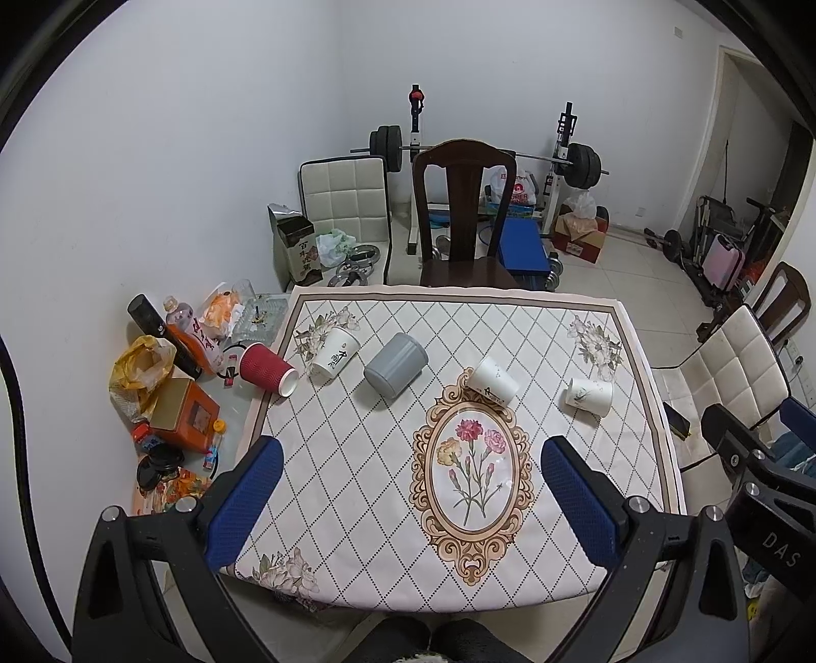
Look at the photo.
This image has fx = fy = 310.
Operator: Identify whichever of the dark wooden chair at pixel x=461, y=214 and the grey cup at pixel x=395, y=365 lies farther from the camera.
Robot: dark wooden chair
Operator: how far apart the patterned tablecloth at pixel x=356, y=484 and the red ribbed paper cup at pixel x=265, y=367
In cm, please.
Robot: 28.4
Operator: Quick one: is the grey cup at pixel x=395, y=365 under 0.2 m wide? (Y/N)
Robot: Y.
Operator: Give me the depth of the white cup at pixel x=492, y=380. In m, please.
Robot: 0.555
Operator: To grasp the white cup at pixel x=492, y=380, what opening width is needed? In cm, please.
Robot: 6.2
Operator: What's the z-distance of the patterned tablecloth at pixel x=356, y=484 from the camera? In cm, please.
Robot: 50.0
